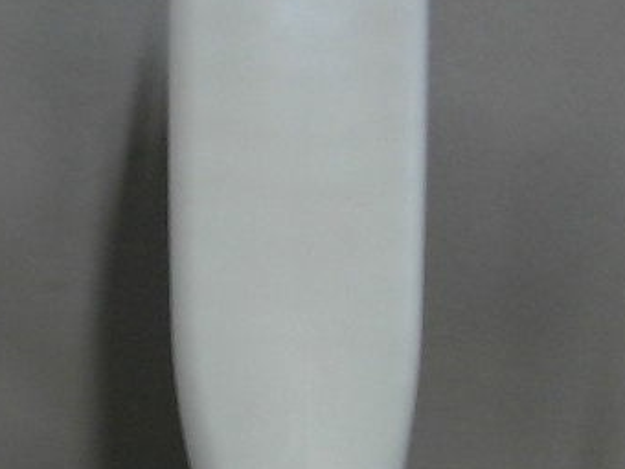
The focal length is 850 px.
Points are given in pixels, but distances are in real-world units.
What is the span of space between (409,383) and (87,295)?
0.470ft

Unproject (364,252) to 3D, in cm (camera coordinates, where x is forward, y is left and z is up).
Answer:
(12.8, -0.8, -0.3)

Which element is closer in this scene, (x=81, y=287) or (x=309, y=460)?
(x=309, y=460)

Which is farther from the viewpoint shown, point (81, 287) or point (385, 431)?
point (81, 287)

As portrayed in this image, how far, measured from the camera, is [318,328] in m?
0.126

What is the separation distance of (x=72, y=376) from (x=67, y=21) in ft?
0.347

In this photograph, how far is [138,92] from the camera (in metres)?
0.253

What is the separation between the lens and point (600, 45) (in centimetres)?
27.1

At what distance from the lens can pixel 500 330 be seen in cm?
26.6

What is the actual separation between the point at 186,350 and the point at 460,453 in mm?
159

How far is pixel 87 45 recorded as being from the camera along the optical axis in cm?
25.1

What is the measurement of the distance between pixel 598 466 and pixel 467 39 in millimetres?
136

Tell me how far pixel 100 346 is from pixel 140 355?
13 millimetres

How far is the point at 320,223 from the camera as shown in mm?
127

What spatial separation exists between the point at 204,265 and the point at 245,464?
0.030m

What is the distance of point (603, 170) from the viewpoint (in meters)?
0.272

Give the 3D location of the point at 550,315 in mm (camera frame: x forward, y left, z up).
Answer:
(269, -72, -25)

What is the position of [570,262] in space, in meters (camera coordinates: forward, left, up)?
(0.270, -0.078, -0.009)

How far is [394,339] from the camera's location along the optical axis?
5.09 inches

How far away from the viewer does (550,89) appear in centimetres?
26.9

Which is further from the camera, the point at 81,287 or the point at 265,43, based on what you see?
the point at 81,287
